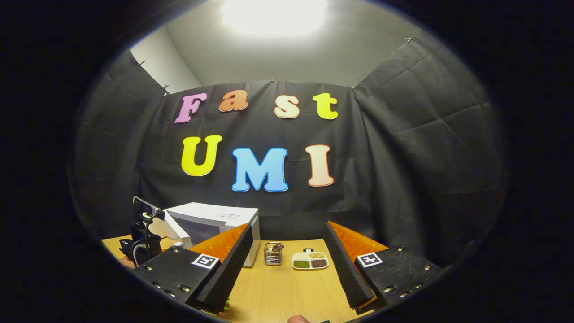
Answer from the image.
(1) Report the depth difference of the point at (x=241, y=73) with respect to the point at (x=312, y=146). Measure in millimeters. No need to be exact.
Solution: Around 1118 mm, I think.
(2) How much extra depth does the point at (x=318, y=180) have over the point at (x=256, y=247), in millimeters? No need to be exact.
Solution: That's about 302 mm.
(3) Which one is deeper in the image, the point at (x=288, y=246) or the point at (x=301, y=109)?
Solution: The point at (x=301, y=109) is farther.
